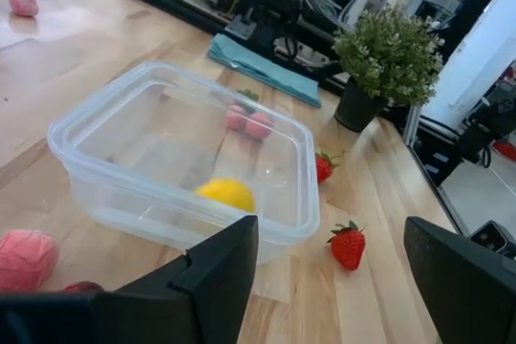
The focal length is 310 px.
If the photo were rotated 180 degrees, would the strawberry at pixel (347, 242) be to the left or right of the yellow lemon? left
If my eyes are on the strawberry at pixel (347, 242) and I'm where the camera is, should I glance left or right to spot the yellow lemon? left
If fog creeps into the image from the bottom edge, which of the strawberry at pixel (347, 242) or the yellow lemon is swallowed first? the strawberry
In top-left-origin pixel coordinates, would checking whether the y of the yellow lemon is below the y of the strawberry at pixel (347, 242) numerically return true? yes
